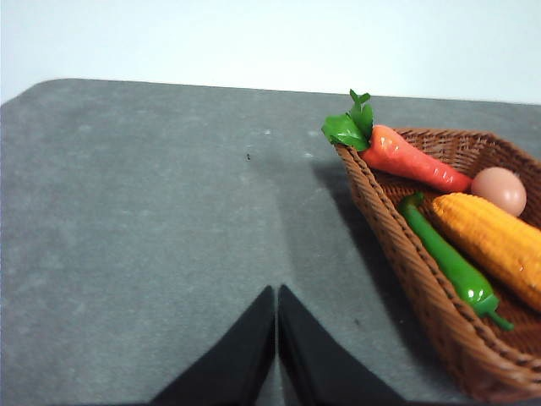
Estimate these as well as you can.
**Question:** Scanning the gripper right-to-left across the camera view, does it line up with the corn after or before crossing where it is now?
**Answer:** before

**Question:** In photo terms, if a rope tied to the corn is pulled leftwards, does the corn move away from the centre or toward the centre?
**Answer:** toward the centre

